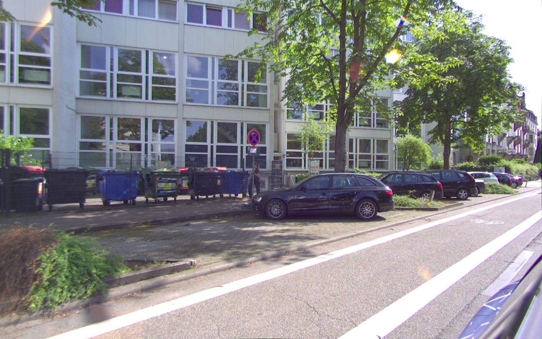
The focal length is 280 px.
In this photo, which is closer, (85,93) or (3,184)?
(3,184)

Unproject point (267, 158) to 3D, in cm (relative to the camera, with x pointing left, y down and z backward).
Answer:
(2, -44, -1746)

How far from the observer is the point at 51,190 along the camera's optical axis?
888cm

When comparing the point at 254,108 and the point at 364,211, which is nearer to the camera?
the point at 364,211

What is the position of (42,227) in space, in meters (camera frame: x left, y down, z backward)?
(5.66, 1.48, -7.06)

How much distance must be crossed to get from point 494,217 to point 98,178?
13.5 meters

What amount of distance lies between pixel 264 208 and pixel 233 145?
8.82m

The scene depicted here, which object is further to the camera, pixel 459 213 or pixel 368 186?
pixel 459 213

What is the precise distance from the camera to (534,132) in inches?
2875

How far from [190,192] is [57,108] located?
295 inches

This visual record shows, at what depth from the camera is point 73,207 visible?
9.81 m

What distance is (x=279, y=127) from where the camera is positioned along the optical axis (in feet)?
73.3

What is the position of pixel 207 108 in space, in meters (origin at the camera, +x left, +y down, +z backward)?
(3.52, -3.29, -16.57)

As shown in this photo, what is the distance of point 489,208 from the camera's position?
11404 mm

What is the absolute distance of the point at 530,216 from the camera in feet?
30.8

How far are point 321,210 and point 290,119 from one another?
14.0 metres

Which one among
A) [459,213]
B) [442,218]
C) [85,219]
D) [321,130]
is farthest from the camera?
[321,130]

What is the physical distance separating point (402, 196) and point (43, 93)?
1674cm

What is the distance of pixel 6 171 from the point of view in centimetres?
815

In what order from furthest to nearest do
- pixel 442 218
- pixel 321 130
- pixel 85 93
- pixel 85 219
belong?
pixel 321 130 > pixel 85 93 > pixel 442 218 > pixel 85 219

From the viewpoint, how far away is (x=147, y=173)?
11.4m

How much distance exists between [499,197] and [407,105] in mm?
7496

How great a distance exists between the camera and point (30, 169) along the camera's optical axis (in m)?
9.71
